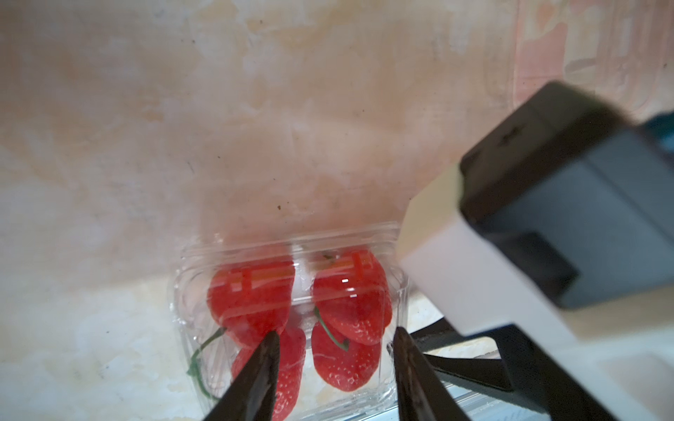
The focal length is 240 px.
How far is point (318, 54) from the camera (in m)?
0.10
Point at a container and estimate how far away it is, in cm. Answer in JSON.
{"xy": [310, 262], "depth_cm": 13.4}
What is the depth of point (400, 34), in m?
0.11
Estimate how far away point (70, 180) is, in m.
0.09
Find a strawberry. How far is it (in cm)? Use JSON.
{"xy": [286, 392], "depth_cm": 10.8}
